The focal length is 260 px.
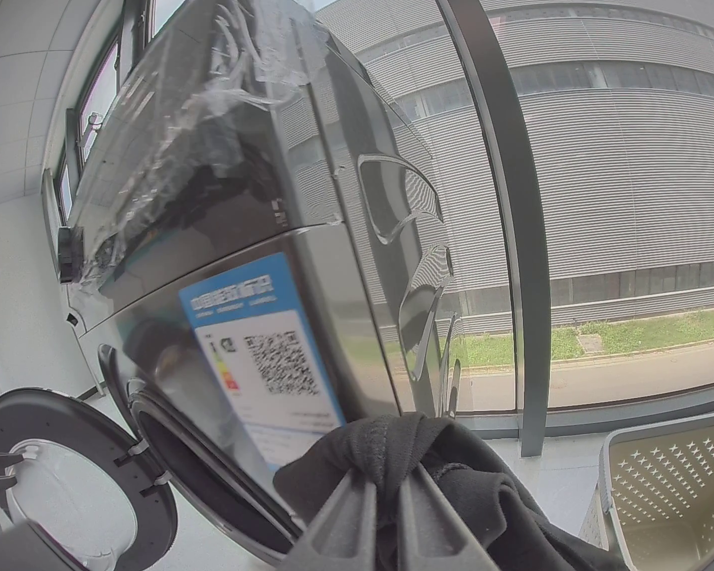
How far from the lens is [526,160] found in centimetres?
43.7

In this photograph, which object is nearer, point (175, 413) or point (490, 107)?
point (175, 413)

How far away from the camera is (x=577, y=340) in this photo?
1.853 ft

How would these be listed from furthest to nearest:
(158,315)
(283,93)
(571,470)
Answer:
(571,470) > (158,315) > (283,93)

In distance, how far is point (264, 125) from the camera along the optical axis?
0.072m

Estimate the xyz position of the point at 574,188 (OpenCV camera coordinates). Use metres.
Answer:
(0.507, -0.248, 0.485)

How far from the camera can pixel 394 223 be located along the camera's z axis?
6.14 inches

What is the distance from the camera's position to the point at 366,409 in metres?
0.094

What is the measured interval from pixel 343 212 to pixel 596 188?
707 millimetres

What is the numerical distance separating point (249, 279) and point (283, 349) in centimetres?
2.8

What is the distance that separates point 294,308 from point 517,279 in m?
0.586

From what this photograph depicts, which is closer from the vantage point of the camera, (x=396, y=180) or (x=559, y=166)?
(x=396, y=180)

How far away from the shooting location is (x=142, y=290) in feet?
0.409

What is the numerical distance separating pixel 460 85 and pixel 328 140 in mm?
675

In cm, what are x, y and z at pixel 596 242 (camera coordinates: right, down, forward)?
(58.3, -12.7, 49.0)

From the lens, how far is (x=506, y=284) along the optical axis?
0.614m

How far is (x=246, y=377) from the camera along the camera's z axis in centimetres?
10.5
